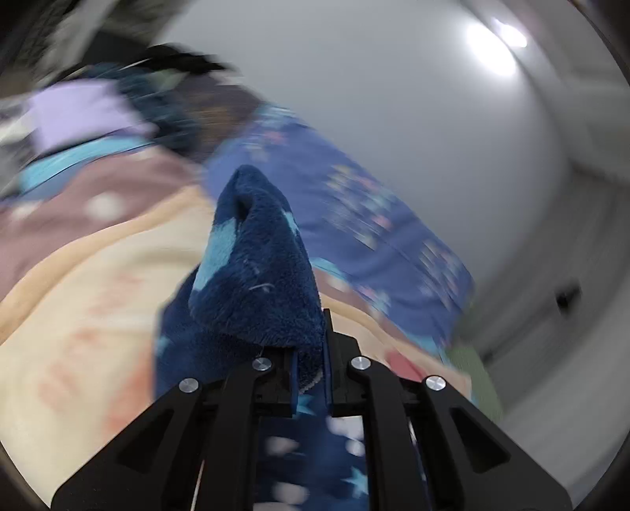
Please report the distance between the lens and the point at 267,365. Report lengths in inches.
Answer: 2.9 in
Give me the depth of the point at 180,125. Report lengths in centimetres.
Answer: 70.3 cm
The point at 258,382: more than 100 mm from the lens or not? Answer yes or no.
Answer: no
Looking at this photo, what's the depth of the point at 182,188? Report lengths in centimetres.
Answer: 53.2 cm
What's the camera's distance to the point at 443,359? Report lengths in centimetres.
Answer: 102.1 cm
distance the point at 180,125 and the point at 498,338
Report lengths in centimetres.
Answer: 193.2 cm
